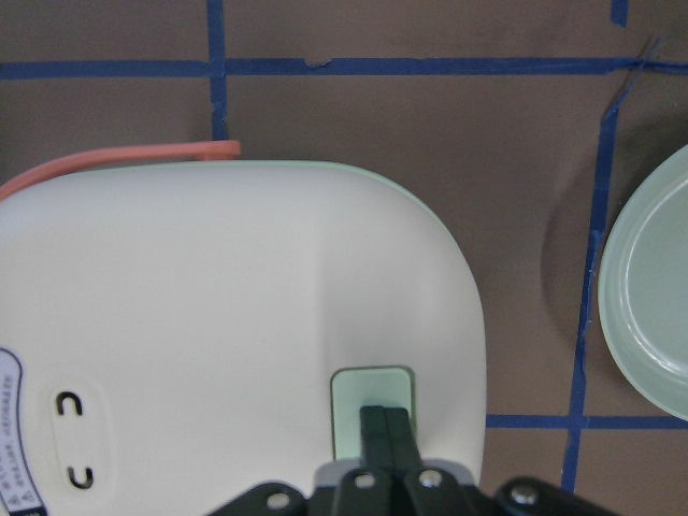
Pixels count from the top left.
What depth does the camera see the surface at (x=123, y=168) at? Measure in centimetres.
about 16.6 centimetres

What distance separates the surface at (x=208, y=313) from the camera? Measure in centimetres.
about 15.0 centimetres

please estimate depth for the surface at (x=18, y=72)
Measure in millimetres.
about 310 millimetres

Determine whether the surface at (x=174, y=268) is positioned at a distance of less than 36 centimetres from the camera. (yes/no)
yes

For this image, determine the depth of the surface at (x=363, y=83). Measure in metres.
about 0.305 metres

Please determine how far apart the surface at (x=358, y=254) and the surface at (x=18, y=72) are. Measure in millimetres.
about 290 millimetres

